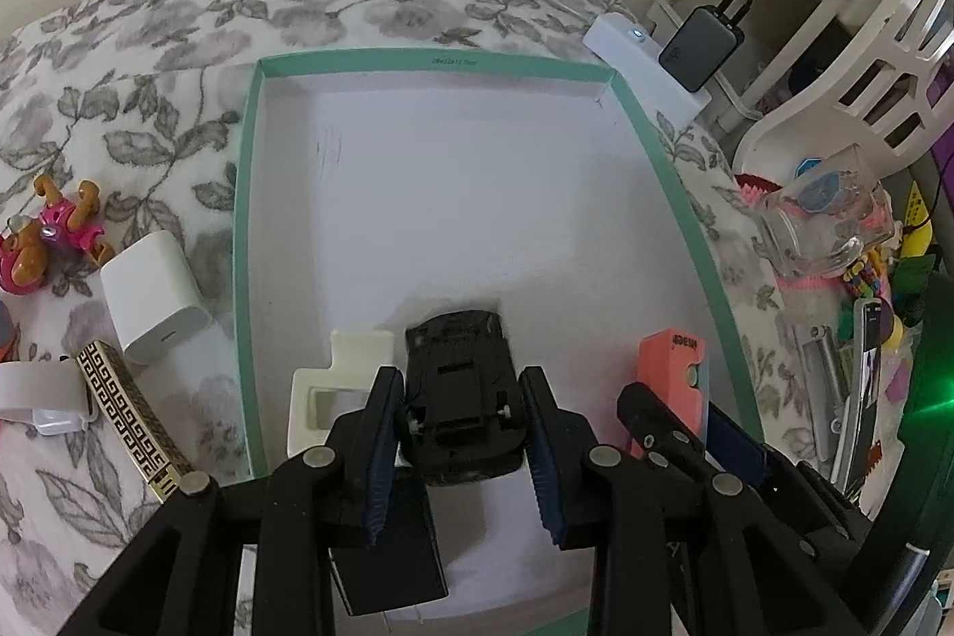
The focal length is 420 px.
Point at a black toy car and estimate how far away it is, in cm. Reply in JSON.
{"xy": [459, 389], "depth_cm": 10.7}
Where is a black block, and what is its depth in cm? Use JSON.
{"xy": [392, 559], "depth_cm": 11.7}
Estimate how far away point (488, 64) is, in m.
0.234
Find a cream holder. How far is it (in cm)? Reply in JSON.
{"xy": [340, 383], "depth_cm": 14.1}
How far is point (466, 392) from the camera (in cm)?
10.6
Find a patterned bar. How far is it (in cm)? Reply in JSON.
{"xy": [130, 410], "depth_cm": 12.2}
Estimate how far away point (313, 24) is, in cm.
25.0
